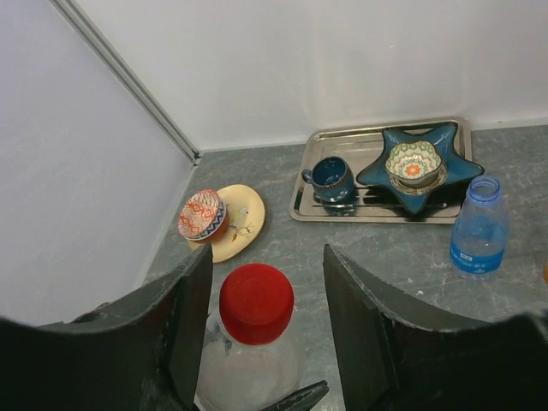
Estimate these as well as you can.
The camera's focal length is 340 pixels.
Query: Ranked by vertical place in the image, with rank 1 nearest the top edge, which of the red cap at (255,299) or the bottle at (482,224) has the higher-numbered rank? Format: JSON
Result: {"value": "the red cap"}
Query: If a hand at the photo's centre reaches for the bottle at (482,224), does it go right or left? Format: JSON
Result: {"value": "right"}
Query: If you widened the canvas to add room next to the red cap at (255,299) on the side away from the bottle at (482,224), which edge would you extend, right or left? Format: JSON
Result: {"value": "left"}
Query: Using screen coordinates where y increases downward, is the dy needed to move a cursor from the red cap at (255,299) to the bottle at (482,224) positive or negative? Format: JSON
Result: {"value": "negative"}
